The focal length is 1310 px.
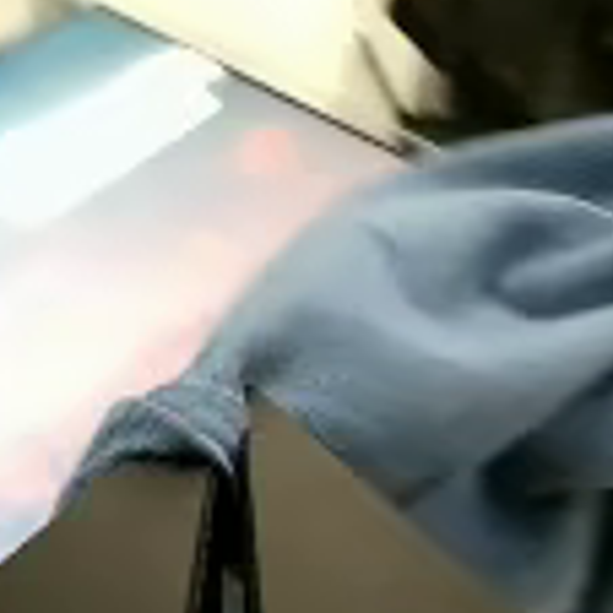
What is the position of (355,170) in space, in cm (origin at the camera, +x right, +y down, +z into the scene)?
(4.5, -12.5, 120.3)

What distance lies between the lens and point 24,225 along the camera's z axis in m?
1.070

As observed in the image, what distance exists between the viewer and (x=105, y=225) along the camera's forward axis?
3.562 ft

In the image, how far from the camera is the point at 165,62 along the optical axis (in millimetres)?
1302

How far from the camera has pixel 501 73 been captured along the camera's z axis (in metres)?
2.051

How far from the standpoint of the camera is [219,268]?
42.12 inches

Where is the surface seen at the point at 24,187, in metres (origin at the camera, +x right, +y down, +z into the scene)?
(-0.243, -0.103, 1.110)

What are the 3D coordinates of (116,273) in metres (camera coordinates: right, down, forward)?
(-0.153, -0.026, 1.044)

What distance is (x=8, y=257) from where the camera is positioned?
1.036 metres

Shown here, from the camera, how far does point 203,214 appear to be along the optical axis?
111.8cm

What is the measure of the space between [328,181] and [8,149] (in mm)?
290

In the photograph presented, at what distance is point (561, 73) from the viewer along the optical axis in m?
2.071

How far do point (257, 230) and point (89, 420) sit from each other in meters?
0.263

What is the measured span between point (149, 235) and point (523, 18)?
1279 millimetres

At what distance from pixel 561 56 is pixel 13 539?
150.2 cm

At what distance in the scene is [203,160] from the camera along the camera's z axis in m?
1.175

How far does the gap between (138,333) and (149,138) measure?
0.871ft

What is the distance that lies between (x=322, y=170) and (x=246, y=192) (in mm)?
84
